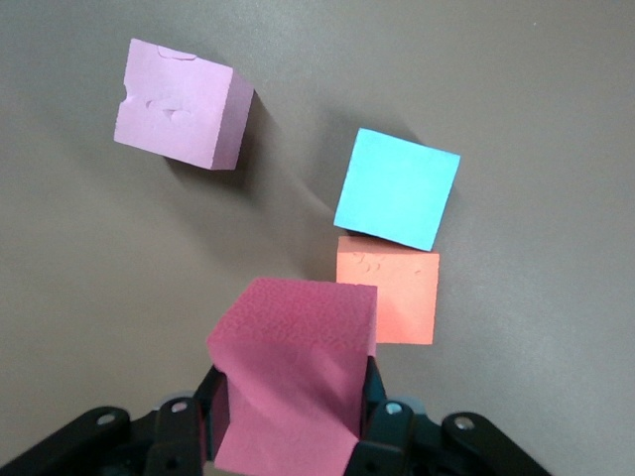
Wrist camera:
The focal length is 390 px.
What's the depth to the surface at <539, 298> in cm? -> About 29.3 cm from the camera.
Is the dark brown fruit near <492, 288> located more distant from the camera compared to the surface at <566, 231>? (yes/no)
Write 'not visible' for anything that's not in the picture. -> not visible
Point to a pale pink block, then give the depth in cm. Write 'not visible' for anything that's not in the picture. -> <181, 104>, 22.4 cm
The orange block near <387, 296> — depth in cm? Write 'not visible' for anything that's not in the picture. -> The camera is 23.9 cm from the orange block near <387, 296>.
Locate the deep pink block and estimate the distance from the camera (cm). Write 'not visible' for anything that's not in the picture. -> <296, 372>, 12.8 cm
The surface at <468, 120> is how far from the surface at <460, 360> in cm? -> ~18.4 cm
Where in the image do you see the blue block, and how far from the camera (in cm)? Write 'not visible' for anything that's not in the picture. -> <397, 189>, 22.6 cm
